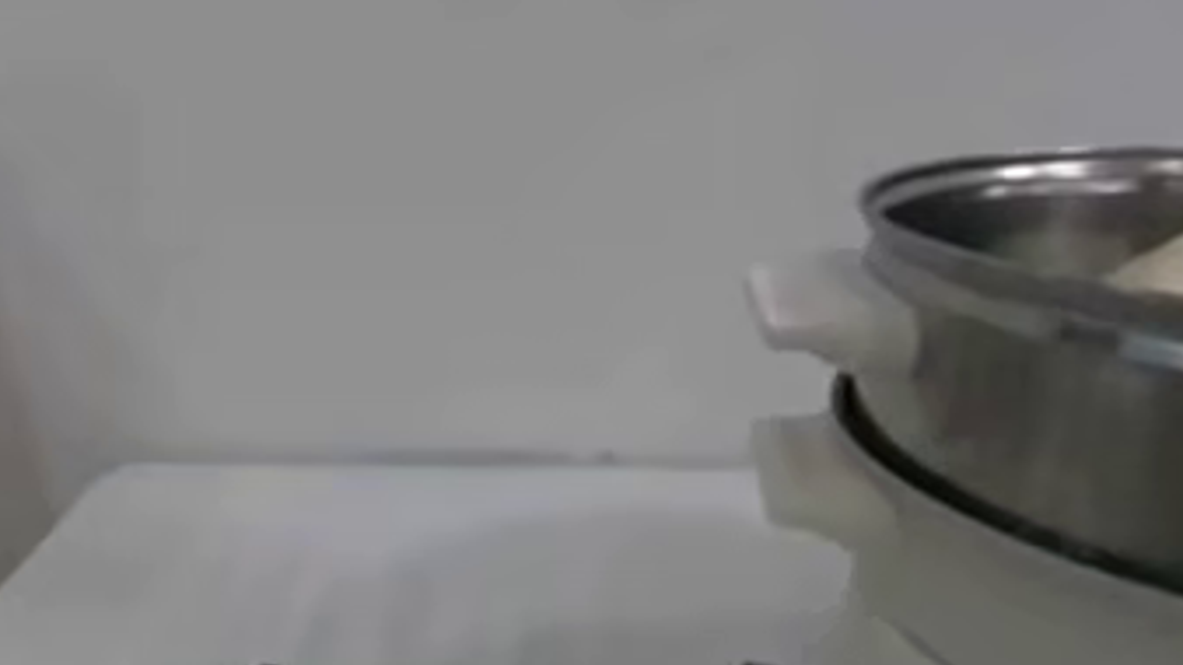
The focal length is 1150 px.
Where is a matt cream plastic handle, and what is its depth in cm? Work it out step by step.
Pixel: (831, 313)
Edges: (754, 313), (911, 313)
Span in the image = 911 - 754 = 157 px
Physical span: about 4.7 cm
Distance = focal length * physical span / span in the image = 1150 * 4.7 / 157 = 34.4 cm
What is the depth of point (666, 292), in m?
0.698
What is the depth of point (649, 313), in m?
0.703
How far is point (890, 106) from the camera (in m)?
0.649
